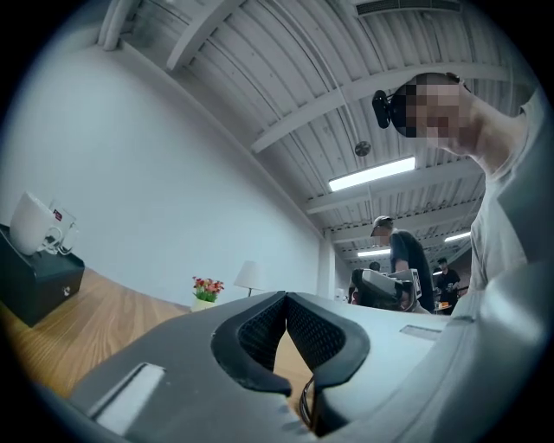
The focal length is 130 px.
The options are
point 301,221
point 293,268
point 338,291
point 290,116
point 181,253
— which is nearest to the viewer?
point 181,253

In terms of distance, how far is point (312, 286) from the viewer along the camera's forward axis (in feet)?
9.11

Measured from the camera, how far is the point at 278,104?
135.9 centimetres

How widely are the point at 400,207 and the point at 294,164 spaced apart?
2.63 metres

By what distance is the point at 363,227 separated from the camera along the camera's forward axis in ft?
10.14

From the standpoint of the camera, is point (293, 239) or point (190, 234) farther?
point (293, 239)

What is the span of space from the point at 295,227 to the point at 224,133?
1.96 metres

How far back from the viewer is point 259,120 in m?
1.58

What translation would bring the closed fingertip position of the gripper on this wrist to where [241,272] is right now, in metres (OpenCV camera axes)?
(-0.238, 0.267, 0.655)

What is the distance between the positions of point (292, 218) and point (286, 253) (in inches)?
26.98

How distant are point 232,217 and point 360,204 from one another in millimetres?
2632

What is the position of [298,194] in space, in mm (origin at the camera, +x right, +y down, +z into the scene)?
(386, -549, 2563)

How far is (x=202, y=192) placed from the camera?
122.0cm

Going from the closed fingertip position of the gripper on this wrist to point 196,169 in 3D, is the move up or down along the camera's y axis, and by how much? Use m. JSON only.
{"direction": "up", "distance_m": 0.606}

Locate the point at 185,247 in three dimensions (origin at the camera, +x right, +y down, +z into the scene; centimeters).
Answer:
(-85.0, 24.0, 103.2)

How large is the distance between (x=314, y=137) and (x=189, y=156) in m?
1.65

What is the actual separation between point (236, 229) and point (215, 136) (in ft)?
4.01

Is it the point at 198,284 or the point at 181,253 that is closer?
the point at 198,284

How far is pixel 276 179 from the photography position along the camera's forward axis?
2069 mm

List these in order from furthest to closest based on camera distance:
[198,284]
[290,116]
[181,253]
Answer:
1. [290,116]
2. [181,253]
3. [198,284]

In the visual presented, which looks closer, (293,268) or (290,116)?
(290,116)

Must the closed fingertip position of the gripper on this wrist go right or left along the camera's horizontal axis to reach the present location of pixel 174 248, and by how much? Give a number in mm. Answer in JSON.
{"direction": "left", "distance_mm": 922}

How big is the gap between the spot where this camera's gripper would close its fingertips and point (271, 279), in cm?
187.4

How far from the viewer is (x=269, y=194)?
2.06 metres

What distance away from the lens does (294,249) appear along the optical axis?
237.8cm

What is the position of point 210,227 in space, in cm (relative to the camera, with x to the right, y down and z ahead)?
(-70.1, 6.6, 125.3)

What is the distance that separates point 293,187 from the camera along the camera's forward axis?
7.985 feet
